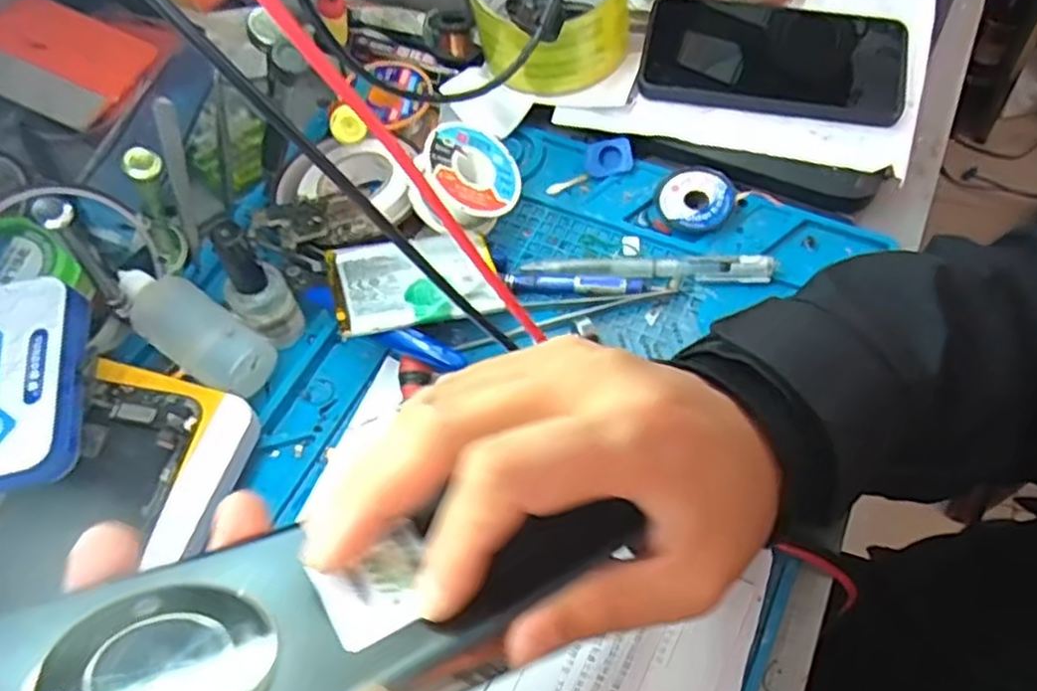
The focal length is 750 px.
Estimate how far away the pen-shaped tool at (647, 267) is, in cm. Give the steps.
Opposite edges: (518, 269), (776, 269)
Real size parallel to the image plane ≈ 13.9 cm
Size in the image = 776 - 518 = 258 px
Distance from the camera = focal length × real size / size in the image = 750 × 13.9 / 258 = 40.4 cm
